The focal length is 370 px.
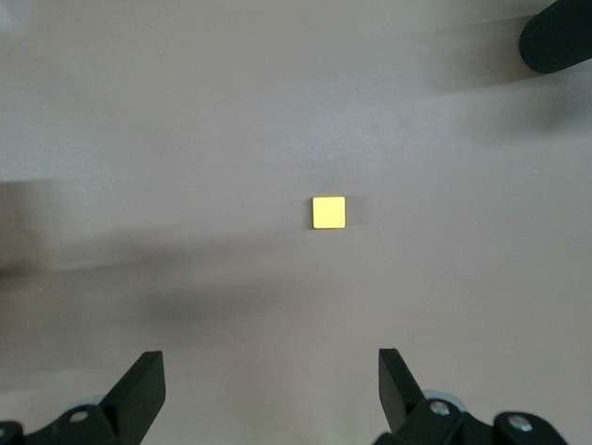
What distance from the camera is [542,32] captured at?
0.557 metres

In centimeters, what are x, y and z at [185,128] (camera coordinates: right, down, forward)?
(-18.8, -16.1, 62.1)

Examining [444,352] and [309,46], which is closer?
[309,46]

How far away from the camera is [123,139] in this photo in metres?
0.625

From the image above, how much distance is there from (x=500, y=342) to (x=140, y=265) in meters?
0.666

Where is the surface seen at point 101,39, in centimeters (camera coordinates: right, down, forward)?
(-32.5, -30.7, 60.6)

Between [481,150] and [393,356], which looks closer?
[393,356]

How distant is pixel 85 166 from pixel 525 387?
2.910ft

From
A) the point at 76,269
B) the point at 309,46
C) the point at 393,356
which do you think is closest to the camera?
the point at 393,356

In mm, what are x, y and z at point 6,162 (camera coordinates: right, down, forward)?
(-505, -104, 631)

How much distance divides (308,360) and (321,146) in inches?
15.12

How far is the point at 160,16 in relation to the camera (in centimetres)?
60.1

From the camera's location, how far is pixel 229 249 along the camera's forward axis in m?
0.645

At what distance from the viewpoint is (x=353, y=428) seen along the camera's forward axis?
0.682m

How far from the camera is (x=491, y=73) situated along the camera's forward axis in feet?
1.985

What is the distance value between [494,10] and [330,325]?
0.597m

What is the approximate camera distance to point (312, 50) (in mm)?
604

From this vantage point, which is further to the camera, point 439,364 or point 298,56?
point 439,364

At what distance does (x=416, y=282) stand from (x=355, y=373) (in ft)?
0.661

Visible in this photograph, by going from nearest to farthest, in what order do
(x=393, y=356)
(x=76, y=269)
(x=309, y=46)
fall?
1. (x=393, y=356)
2. (x=309, y=46)
3. (x=76, y=269)

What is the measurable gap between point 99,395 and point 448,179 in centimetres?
74.6

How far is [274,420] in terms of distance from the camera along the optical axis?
682mm

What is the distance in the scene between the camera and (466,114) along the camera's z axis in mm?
613
